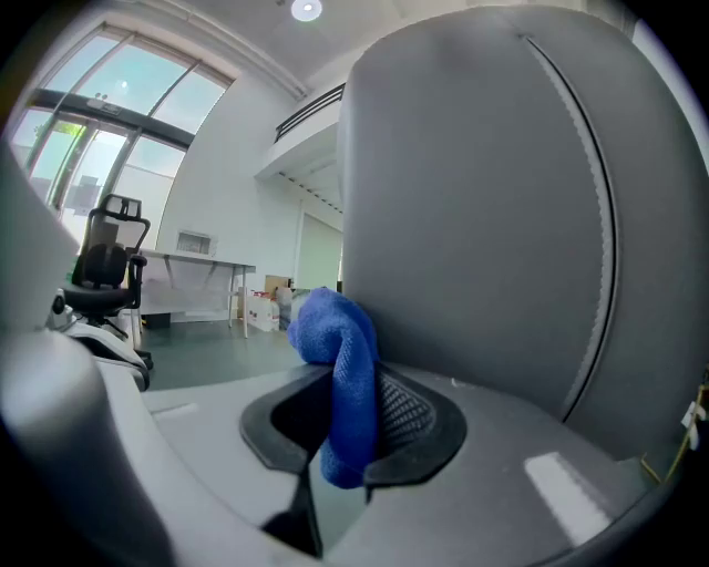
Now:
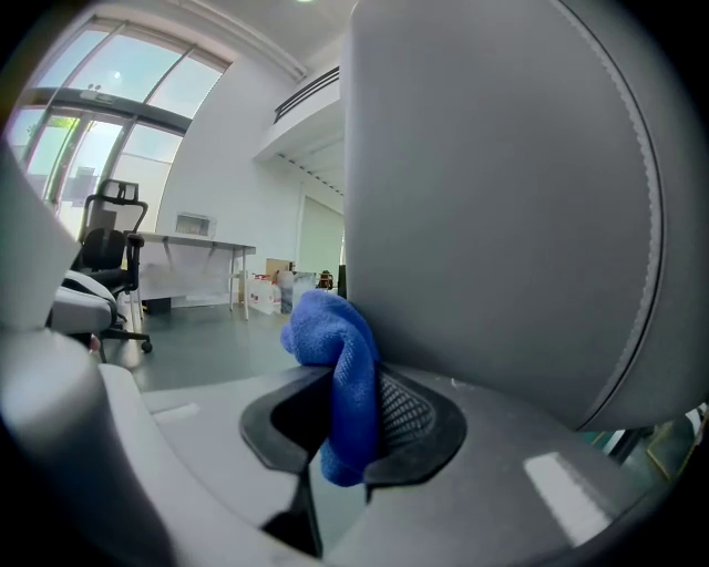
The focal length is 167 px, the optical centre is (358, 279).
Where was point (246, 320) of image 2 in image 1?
[245, 338]
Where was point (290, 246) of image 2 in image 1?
[289, 263]
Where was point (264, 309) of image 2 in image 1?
[262, 326]
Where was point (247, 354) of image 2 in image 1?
[247, 374]
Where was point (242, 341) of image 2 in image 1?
[241, 360]
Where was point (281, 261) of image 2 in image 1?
[280, 278]
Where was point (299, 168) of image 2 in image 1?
[299, 186]
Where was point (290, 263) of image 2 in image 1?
[289, 279]
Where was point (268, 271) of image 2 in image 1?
[267, 288]
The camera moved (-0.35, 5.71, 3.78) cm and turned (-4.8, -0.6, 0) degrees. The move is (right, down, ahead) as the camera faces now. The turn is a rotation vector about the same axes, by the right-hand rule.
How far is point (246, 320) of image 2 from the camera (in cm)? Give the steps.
In image 1: (245, 338)
Lens distortion: too large to triangulate
Depth by eye ≈ 149.2 cm
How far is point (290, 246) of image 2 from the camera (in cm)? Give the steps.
In image 1: (289, 263)
Lens distortion: small
Without the rotation = (289, 263) rotated by (4.8, 0.6, 0) degrees = (290, 249)
Shift in y = 249 − 246 = 3 px, too small to triangulate
Depth by eye ≈ 319.9 cm
